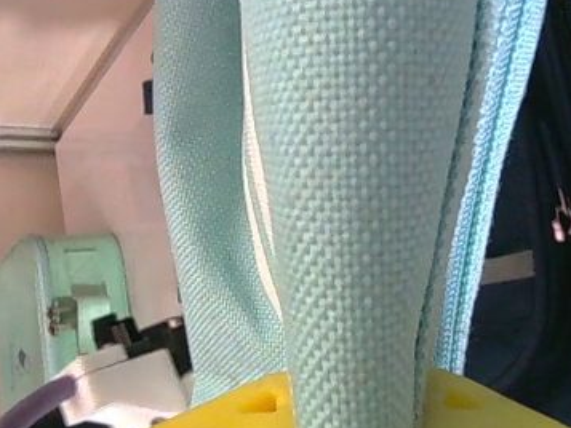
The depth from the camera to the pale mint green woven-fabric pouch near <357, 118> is 5 centimeters.
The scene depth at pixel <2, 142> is 91 centimeters.
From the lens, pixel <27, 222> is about 91 centimeters away.
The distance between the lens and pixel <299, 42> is 5 centimeters.
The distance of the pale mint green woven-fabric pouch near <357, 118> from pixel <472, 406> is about 4 centimeters.
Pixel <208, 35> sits 12 centimeters from the camera.
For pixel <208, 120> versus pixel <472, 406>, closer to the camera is pixel <472, 406>.
